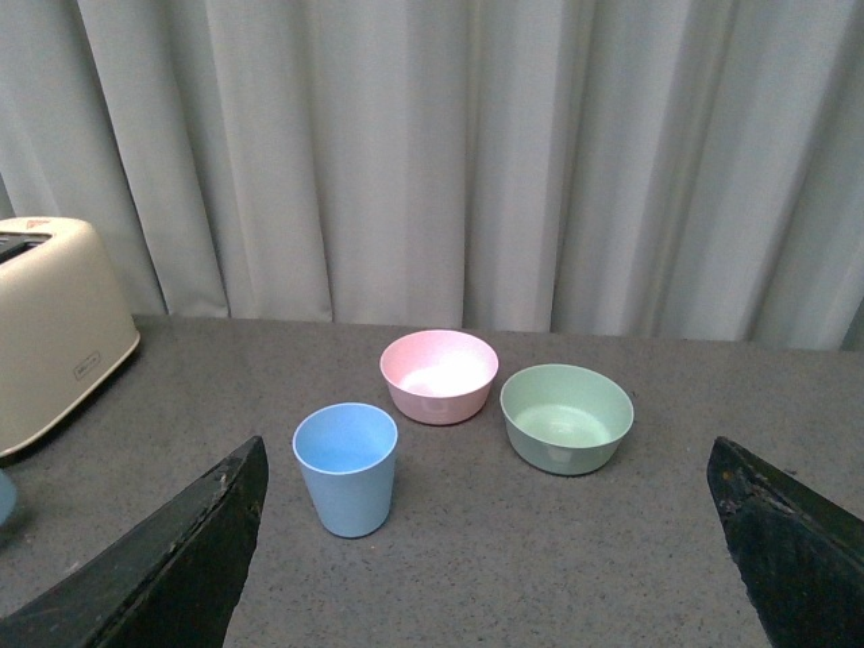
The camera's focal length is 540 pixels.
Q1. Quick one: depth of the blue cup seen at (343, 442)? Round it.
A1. Somewhere near 43 cm.

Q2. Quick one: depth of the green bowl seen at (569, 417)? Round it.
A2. Somewhere near 53 cm.

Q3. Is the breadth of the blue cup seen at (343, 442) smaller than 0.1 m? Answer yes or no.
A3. yes

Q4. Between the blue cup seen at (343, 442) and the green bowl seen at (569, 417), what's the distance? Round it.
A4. 23 cm or so.

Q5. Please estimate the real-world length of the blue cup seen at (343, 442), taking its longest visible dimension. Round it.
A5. Estimated 10 cm.

